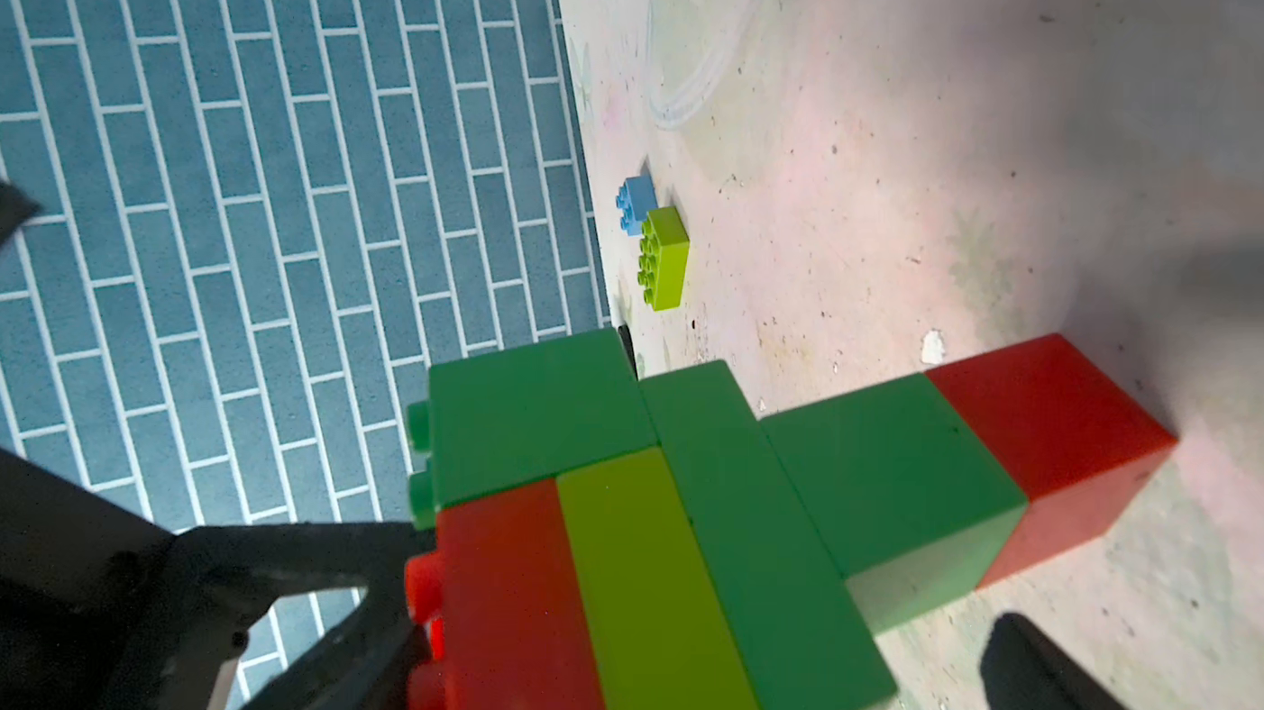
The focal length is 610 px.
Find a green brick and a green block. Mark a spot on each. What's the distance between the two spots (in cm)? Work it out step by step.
Green brick: at (537, 409), depth ≈ 10.8 cm
Green block: at (916, 507), depth ≈ 10.4 cm
Gap in the image plane ≈ 6.8 cm
Depth gap = 10.8 - 10.4 = 0.4 cm
Straight-line distance = sqrt(gap in the image plane^2 + depth gap^2) = sqrt(6.8^2 + 0.4^2) = 6.8 cm
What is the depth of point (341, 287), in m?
0.698
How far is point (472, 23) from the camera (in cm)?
73.0
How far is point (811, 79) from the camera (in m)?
0.222
